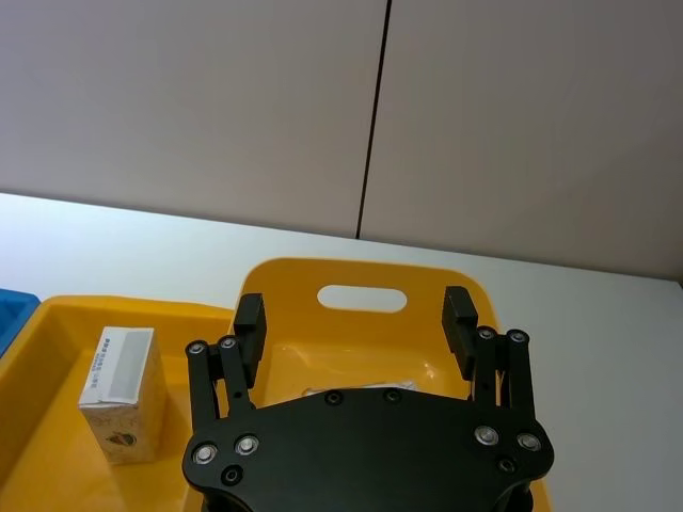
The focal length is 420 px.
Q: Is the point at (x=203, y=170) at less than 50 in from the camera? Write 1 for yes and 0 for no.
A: 1
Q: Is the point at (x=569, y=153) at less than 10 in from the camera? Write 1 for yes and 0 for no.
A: 0
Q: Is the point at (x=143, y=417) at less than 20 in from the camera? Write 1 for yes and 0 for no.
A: 1
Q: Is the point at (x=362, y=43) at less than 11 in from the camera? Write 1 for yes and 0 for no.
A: 0
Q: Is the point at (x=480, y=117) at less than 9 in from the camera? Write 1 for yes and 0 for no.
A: 0
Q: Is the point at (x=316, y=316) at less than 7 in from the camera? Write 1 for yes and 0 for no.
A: 0
